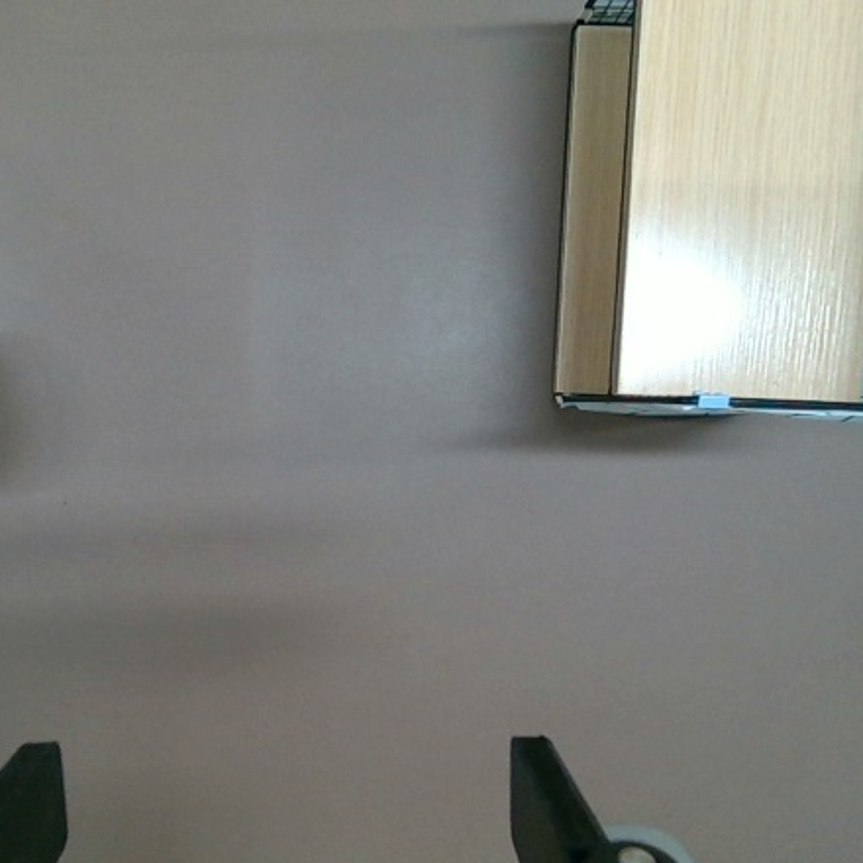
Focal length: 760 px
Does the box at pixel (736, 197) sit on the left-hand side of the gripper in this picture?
No
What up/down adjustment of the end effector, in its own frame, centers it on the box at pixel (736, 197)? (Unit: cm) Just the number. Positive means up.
+17.8
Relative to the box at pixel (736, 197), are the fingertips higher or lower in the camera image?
Lower
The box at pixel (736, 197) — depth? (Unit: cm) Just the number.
44.7
